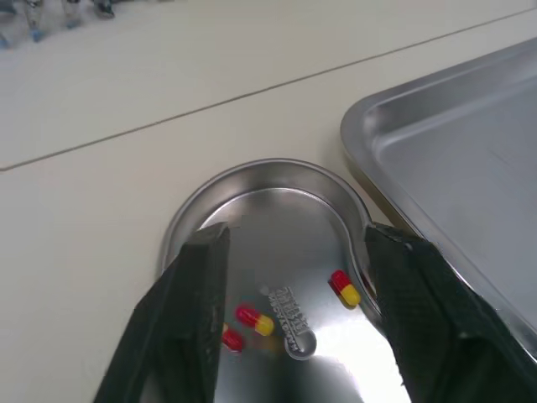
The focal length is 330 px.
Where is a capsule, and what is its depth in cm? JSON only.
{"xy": [248, 316], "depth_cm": 16.2}
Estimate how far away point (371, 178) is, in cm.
18.2
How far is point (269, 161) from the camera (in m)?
0.19
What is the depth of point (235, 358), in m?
0.15
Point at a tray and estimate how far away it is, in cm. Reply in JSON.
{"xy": [454, 117], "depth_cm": 24.7}
